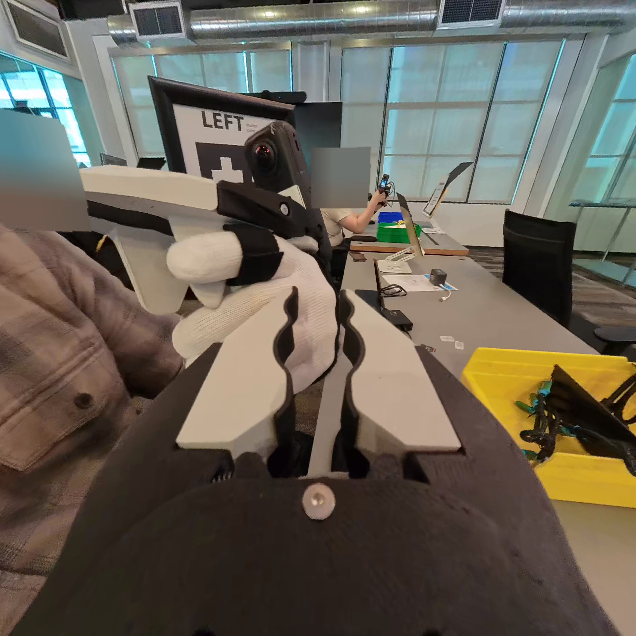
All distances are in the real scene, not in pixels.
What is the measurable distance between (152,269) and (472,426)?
0.529 ft

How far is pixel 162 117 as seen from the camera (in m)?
0.373

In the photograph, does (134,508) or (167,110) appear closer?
(134,508)

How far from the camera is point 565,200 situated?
4084 mm

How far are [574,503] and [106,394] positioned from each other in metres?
0.561

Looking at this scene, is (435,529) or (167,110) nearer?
(435,529)

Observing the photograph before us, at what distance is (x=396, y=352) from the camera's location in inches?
3.57

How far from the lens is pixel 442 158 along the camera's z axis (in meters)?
4.386

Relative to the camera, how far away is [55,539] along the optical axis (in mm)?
184

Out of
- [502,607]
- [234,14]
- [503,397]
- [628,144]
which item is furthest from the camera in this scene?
[628,144]

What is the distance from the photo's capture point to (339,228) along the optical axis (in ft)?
7.096

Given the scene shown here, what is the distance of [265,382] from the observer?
7.9 cm

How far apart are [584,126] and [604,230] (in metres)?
1.512

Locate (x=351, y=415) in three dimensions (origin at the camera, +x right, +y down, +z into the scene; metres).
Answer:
(0.009, 0.026, 0.071)

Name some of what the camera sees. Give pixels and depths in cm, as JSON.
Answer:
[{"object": "grey table", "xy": [482, 309], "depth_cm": 99.8}, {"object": "yellow bin", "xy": [509, 371], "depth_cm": 48.6}]

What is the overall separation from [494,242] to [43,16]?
7432mm

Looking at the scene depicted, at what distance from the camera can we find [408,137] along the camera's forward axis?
432.2 centimetres

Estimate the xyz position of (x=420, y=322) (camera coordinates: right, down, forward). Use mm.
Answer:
(346, 16, 897)
